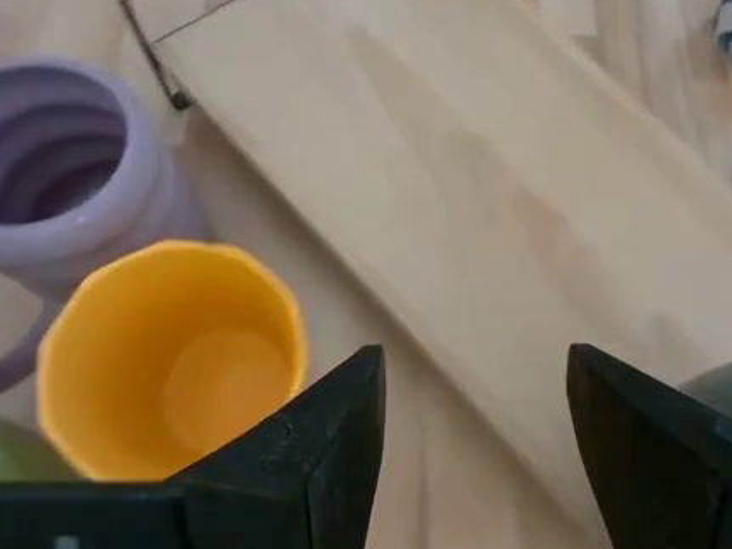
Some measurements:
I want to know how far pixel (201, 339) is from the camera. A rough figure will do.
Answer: Approximately 0.29 metres.
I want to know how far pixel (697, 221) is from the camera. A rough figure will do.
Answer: Approximately 0.28 metres.
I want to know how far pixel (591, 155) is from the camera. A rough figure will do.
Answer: Approximately 0.30 metres.
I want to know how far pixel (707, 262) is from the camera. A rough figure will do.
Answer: Approximately 0.28 metres.
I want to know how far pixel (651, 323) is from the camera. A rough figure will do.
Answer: Approximately 0.26 metres.
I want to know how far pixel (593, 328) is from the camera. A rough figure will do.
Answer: Approximately 0.26 metres.
